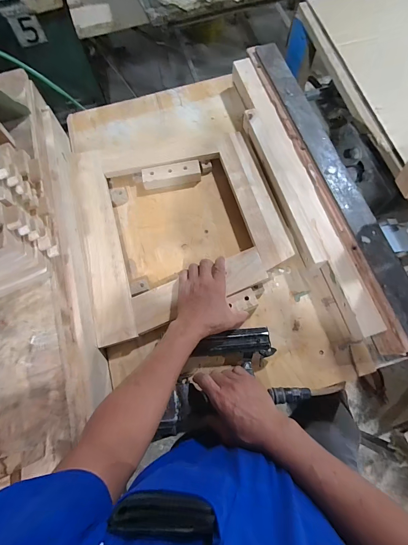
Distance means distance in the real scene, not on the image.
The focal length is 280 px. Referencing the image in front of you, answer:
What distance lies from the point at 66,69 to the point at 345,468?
6.407 feet

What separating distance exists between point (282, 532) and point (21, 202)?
0.540 meters

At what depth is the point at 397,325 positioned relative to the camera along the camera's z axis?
49.3cm

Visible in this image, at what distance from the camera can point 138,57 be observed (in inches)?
79.71

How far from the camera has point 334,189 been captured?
58.3 centimetres

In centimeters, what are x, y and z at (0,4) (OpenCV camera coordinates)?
(-84.7, -111.5, 118.4)

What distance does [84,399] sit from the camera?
443 mm

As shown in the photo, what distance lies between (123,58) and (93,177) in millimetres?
1891

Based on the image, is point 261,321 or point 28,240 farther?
point 261,321

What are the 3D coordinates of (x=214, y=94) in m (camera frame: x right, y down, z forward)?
(0.028, -0.487, 0.779)

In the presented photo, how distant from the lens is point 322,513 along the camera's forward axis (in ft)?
1.147

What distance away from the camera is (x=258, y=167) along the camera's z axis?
64.8 centimetres

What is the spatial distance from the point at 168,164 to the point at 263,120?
246mm

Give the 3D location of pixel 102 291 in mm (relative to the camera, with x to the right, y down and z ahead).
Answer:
(-204, 38, 569)

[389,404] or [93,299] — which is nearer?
[93,299]

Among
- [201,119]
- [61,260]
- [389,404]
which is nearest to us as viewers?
[61,260]

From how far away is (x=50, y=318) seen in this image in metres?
0.444

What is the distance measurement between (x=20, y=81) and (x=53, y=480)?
2.428ft

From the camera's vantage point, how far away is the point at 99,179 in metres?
0.655

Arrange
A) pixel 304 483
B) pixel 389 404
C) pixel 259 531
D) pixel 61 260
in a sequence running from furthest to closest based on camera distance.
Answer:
pixel 389 404
pixel 61 260
pixel 304 483
pixel 259 531

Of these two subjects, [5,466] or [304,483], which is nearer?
[5,466]

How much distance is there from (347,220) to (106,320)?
0.512 m

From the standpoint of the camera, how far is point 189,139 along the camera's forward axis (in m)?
0.710
